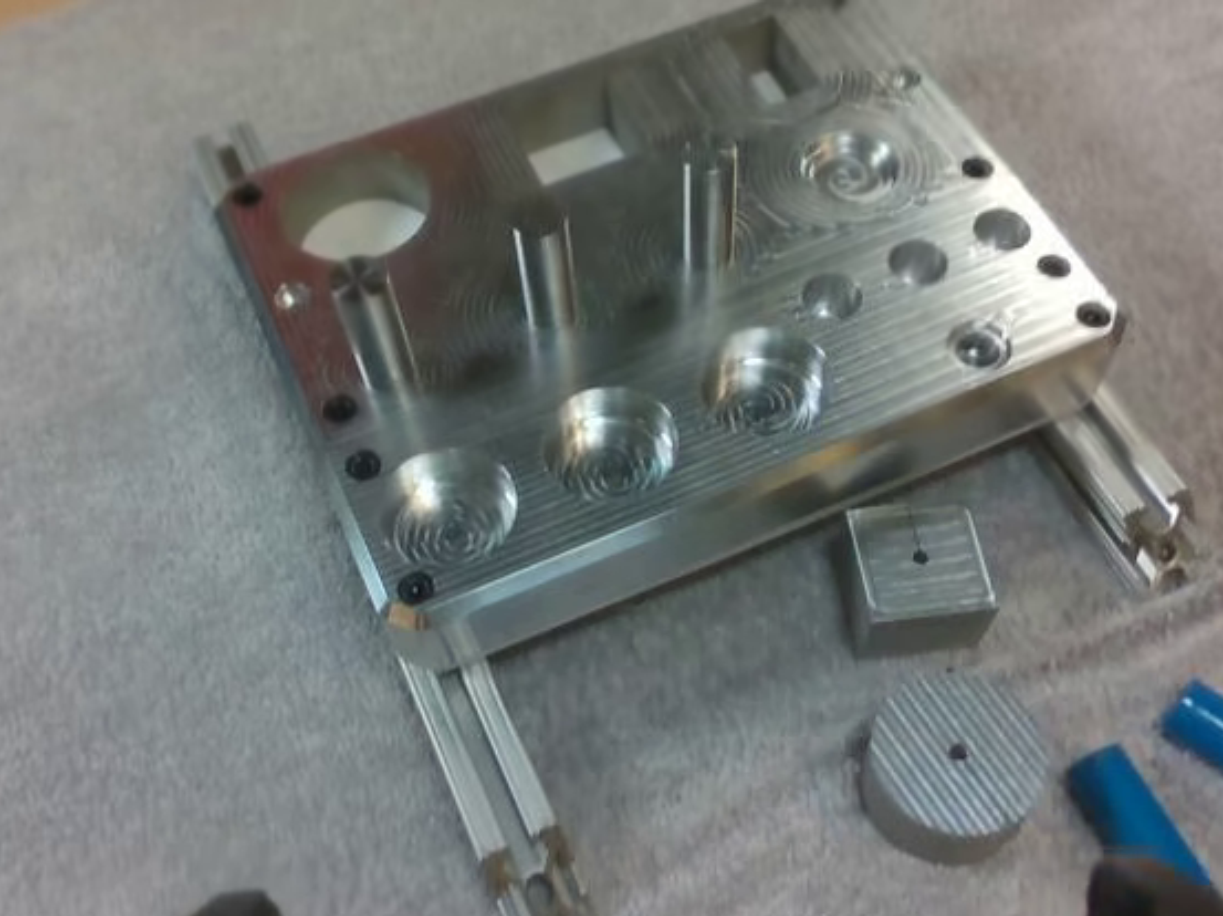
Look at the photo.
Suppose the round metal puck gets bumped rightward in the photo. Does that move it toward the centre?

no

Which side of the blue cylinder seen at (1126, 817) do I nudge, right or left, so it ends up farther from the middle of the image?

left

